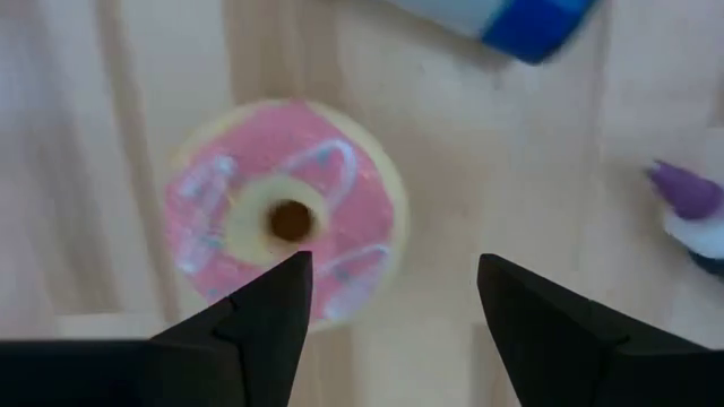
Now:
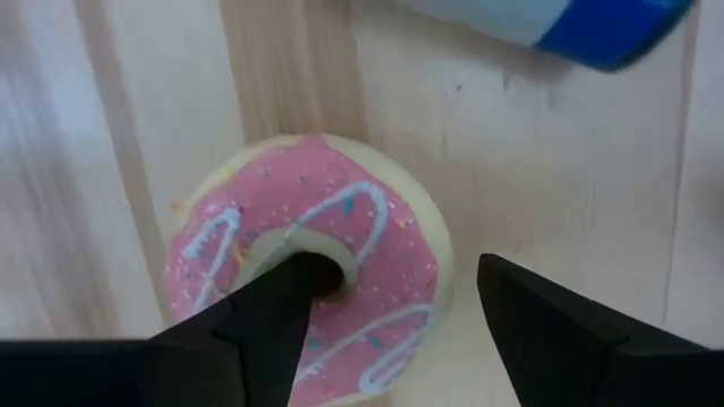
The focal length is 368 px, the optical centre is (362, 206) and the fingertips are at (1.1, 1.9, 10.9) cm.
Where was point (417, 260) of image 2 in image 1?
[378, 207]
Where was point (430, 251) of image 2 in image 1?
[388, 200]
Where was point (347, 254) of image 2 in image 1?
[320, 199]
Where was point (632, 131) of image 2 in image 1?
[555, 115]
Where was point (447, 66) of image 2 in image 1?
[411, 52]
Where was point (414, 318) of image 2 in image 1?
[374, 255]
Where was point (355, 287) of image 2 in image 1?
[325, 227]
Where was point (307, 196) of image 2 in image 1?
[288, 149]
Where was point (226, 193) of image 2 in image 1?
[221, 144]
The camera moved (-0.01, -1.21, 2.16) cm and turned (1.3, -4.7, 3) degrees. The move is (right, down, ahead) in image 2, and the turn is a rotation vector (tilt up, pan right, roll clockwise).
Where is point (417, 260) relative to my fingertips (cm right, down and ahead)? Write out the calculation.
In image 1: (378, 207)
Lens distortion: small
Corrected for the turn = (378, 207) rotated by (-1.3, 4.7, -3) degrees = (409, 214)
Disparity in y = 214 − 260 = -46 px
Pixels from centre = 214 − 206 = 8 px
Depth = (focal length × move down − pixels from centre × move ahead) ÷ disparity = (368 × (-1.21) − 8 × 2.16) ÷ (-46) = (-445.28 − 17.28) ÷ (-46) = -462.56 ÷ (-46) = 10.1 cm
Right of the camera = (x − centre x) × depth ÷ focal length = (417 − 362) × 10.1 ÷ 368 = 1.5 cm
Down from the camera = (y − centre y) × depth ÷ focal length = (260 − 206) × 10.1 ÷ 368 = 1.5 cm
From the fingertips = (right, down, depth) − fingertips = (1.5, 1.5, 10.1) − (1.1, 1.9, 10.9) = (0.4, -0.4, -0.8) cm
Between the fingers? yes
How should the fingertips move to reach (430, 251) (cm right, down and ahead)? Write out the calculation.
In image 1: (388, 200)
Lens distortion: small
Corrected for the turn = (388, 200) rotated by (-1.3, 4.7, -3) degrees = (418, 206)
Disparity in y = 206 − 251 = -45 px
Pixels from centre = 206 − 206 = 0 px
Depth = (focal length × move down − pixels from centre × move ahead) ÷ disparity = (368 × (-1.21) − 0 × 2.16) ÷ (-45) = (-445.28 − 0) ÷ (-45) = -445.28 ÷ (-45) = 9.9 cm
Right of the camera = (x − centre x) × depth ÷ focal length = (430 − 362) × 9.9 ÷ 368 = 1.8 cm
Down from the camera = (y − centre y) × depth ÷ focal length = (251 − 206) × 9.9 ÷ 368 = 1.2 cm
From the fingertips = (right, down, depth) − fingertips = (1.8, 1.2, 9.9) − (1.1, 1.9, 10.9) = (0.7, -0.7, -1.0) cm
Between the fingers? yes
